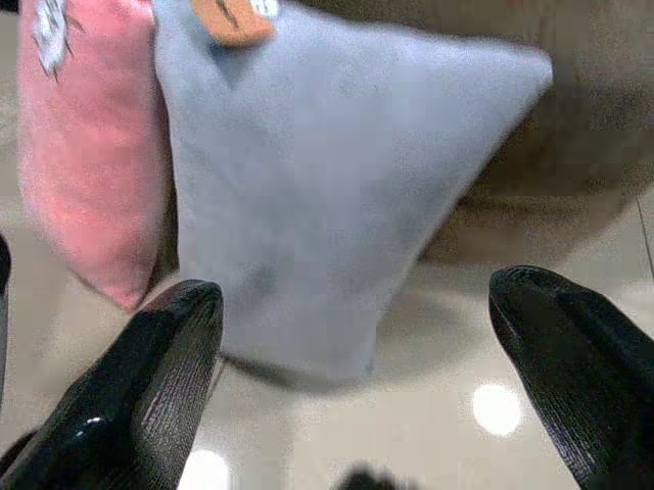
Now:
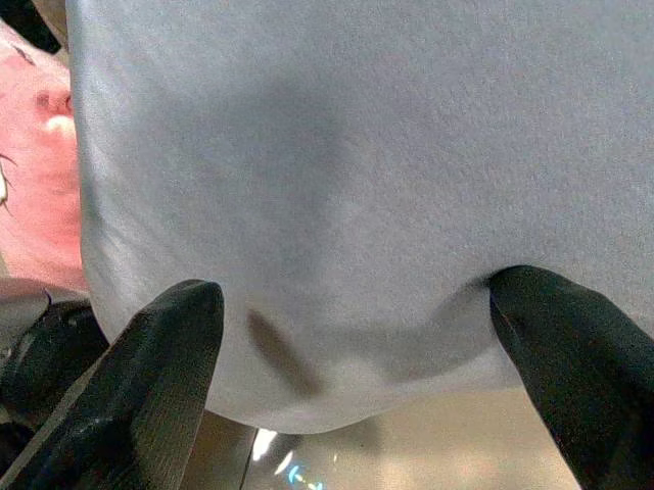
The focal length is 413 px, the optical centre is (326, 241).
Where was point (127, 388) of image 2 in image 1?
on the gripper
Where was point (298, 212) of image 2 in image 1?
out of view
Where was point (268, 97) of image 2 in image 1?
out of view
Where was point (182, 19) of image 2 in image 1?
out of view
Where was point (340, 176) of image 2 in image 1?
out of view
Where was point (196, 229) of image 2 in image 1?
out of view
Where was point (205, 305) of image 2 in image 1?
on the gripper
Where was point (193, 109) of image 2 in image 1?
out of view
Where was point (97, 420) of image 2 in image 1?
on the gripper
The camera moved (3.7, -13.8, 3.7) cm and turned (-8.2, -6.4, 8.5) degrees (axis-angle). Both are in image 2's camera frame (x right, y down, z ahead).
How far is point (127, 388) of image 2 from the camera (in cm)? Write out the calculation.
In image 1: it moves with the camera, so can't triangulate
Depth: about 6.2 cm
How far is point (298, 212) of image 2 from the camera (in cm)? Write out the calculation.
In image 1: out of view, so can't triangulate
Depth: about 10.4 cm
